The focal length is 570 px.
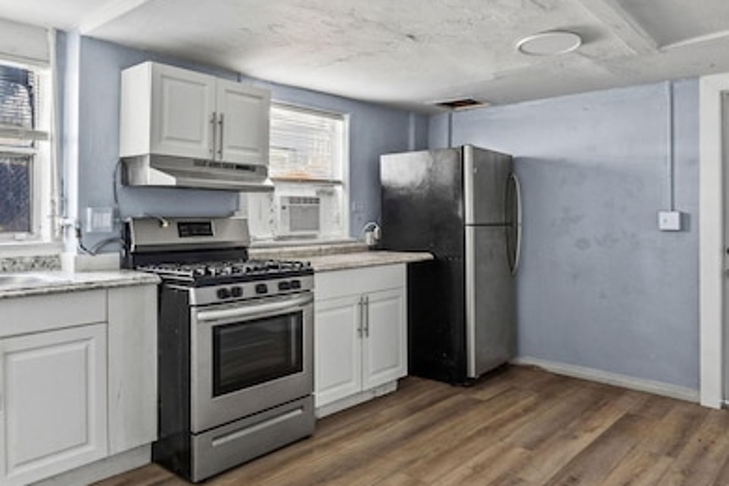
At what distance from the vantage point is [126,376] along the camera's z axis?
2.60 m

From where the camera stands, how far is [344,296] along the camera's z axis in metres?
3.48

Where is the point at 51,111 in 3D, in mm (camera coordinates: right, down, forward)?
(-1674, -705, 2941)

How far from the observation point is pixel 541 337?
4.56 m

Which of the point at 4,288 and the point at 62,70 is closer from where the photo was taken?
the point at 4,288

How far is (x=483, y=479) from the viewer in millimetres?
2704

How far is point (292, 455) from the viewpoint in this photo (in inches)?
115

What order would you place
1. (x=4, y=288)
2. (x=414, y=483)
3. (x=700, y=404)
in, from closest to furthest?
(x=4, y=288) < (x=414, y=483) < (x=700, y=404)

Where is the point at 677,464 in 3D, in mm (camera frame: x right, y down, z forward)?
(1518, 1070, 2908)

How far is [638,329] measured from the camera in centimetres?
409

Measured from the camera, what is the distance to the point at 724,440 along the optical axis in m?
3.23

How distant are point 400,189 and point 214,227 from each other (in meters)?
1.63

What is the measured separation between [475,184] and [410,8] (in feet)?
5.83

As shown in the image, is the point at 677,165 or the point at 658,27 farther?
the point at 677,165

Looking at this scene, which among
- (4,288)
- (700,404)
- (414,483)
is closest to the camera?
(4,288)

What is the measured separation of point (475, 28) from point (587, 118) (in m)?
1.84

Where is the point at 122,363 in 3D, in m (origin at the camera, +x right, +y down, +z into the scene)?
(-1.10, 0.54, 2.58)

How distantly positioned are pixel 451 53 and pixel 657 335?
2400mm

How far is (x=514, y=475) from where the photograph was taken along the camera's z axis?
274 cm

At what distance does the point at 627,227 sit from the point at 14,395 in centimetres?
383

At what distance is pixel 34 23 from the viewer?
2.81 meters

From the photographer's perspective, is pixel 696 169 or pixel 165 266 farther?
pixel 696 169

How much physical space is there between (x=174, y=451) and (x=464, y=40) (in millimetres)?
2500
